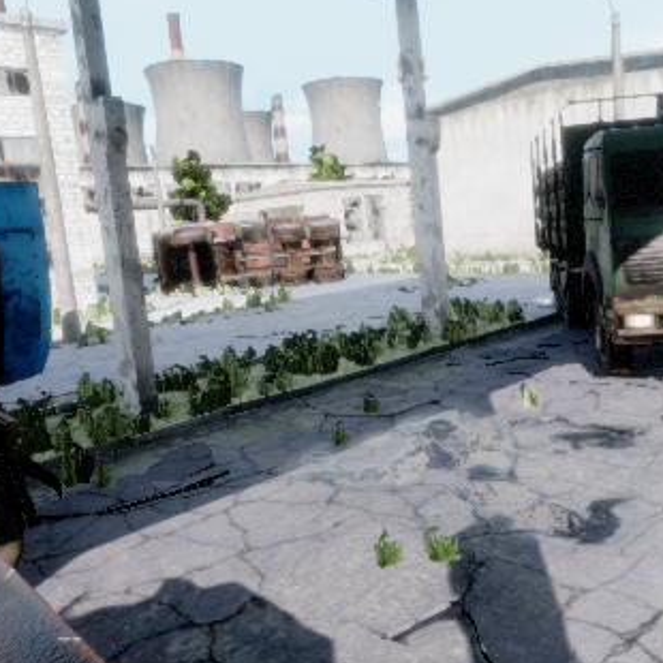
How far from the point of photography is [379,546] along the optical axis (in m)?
5.41

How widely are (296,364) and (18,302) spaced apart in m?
7.44

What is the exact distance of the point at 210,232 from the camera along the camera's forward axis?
31253mm

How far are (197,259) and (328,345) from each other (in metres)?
19.5

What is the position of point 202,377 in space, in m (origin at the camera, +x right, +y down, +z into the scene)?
(-2.38, 0.84, 13.60)

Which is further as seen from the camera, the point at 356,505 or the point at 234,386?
the point at 234,386

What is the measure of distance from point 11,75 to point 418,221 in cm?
2477

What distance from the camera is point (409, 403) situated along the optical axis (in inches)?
401

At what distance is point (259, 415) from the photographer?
10.5 m

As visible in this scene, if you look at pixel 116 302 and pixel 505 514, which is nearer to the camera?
pixel 505 514

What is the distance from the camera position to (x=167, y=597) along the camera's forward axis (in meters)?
5.63

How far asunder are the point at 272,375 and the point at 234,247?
65.6 feet

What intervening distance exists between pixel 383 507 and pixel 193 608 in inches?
79.8

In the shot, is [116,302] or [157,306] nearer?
[116,302]

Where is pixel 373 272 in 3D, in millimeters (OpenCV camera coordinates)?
(2249, -3005, 34000)

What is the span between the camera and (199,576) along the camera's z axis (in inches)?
232

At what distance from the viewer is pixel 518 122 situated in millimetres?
31595

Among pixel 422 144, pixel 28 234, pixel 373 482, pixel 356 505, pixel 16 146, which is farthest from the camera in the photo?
pixel 16 146

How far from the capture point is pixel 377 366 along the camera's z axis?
40.4ft

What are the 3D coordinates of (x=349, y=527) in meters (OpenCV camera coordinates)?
(0.20, 1.75, 6.30)

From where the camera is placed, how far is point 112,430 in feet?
33.4

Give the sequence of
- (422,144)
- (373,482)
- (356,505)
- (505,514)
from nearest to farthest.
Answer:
(505,514) < (356,505) < (373,482) < (422,144)

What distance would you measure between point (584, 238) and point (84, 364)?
1149 centimetres
